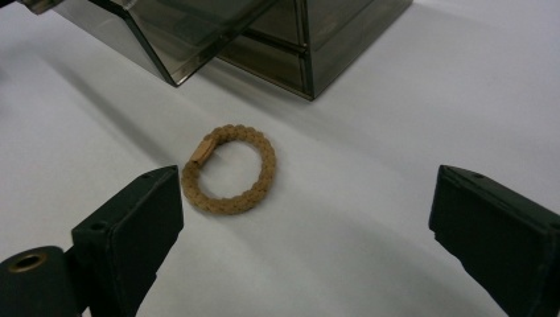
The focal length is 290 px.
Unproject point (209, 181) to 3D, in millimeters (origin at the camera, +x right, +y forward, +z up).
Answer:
(-40, 162, -13)

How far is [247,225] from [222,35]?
8.8 centimetres

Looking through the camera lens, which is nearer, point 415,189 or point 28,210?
point 415,189

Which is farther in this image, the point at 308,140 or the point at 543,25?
the point at 543,25

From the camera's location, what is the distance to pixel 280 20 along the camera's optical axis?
14.9cm

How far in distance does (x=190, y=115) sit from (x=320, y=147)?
0.093 metres

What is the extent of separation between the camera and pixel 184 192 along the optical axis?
15.5 cm

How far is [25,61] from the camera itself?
28.3cm

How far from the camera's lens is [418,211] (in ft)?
0.438

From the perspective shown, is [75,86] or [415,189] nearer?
[415,189]

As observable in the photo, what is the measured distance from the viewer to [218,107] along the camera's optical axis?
0.647 ft

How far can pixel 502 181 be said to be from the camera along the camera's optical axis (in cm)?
13.5

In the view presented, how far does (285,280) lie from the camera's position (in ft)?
0.411

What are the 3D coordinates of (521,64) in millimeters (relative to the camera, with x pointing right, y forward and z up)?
(149, 175, 58)

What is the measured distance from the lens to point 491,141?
0.148m

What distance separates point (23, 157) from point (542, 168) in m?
0.313

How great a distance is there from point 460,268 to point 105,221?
5.07 inches

